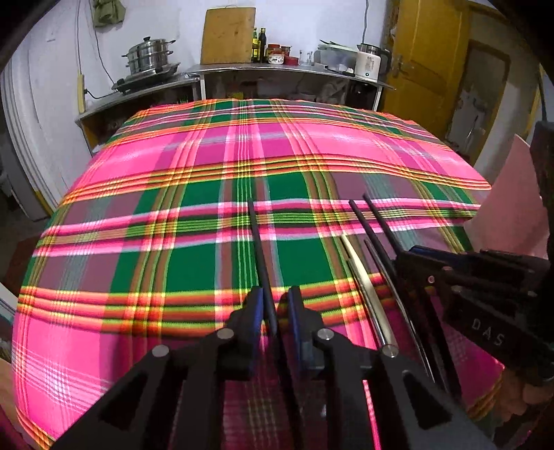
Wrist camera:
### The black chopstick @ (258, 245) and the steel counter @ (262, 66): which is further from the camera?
The steel counter

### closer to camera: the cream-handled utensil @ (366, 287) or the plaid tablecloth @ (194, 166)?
The cream-handled utensil

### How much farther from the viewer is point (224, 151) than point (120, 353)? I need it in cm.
Roughly 13.4 centimeters

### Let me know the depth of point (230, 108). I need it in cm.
Roughly 34.1 centimeters

